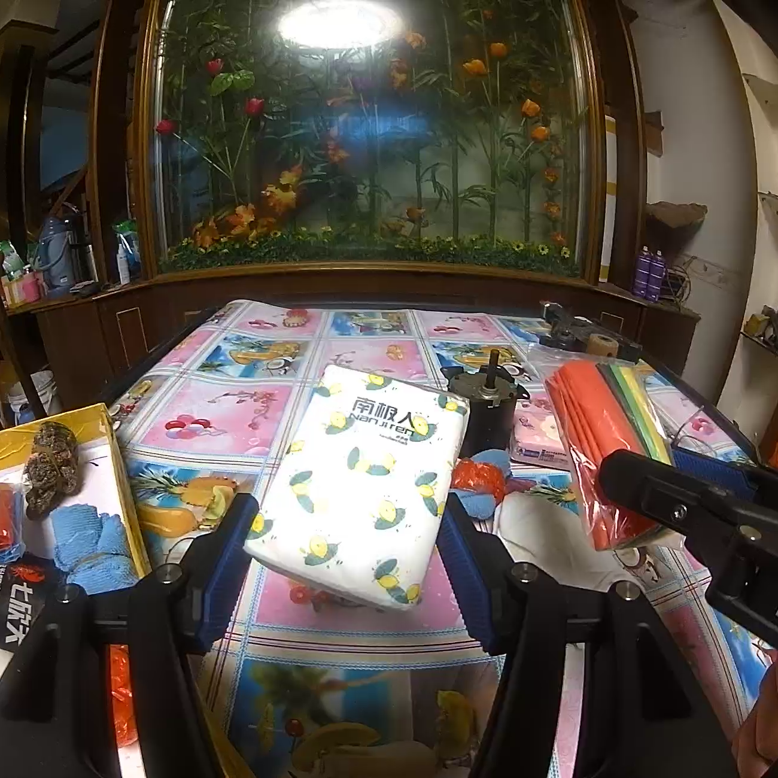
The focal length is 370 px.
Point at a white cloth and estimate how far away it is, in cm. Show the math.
Location: (349, 519)
Endpoints: (281, 462), (442, 509)
Apparent span = √((442 - 281)² + (509 - 462)²) = 168 px
Real span ≈ 5.0 cm
Depth = focal length · real span / apparent span = 370 · 5.0 / 168 = 11.0 cm
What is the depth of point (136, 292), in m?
1.284
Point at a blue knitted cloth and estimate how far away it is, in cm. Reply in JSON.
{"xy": [93, 555], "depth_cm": 15.4}
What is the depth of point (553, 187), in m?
1.143
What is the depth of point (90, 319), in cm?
121.1
